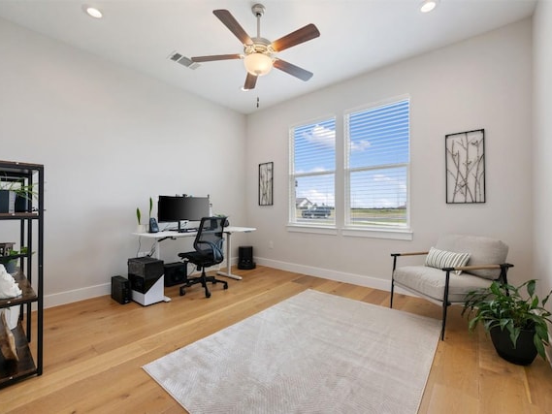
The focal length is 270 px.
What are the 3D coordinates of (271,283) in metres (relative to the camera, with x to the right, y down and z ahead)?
(-0.07, 1.12, 3.91)

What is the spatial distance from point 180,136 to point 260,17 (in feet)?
7.26

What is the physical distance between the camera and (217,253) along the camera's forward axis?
3.52 meters

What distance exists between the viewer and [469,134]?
9.74ft

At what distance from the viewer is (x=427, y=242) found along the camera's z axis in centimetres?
327

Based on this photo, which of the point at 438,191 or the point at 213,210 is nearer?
the point at 438,191

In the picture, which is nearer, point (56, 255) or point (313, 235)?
point (56, 255)

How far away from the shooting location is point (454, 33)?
9.48 feet

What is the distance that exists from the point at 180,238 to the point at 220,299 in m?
1.37

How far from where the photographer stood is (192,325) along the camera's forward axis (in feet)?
8.38

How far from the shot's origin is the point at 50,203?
295 centimetres

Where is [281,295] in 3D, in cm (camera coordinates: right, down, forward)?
(7, 112, 342)

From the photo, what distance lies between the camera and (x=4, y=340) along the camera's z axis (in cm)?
171

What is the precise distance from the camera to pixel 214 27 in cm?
275

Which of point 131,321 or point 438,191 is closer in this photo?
point 131,321

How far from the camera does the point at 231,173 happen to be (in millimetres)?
5026

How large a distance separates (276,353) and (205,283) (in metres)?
1.65

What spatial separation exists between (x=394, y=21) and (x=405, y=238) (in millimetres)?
2416

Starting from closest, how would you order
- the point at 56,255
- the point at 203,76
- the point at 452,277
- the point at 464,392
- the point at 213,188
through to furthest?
the point at 464,392 → the point at 452,277 → the point at 56,255 → the point at 203,76 → the point at 213,188

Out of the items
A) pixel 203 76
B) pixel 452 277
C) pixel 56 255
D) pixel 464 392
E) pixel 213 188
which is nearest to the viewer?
pixel 464 392

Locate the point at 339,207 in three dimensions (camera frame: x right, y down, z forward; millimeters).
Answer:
(950, 15, 4064)

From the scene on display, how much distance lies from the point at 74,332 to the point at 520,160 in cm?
455

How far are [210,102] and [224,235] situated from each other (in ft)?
7.55
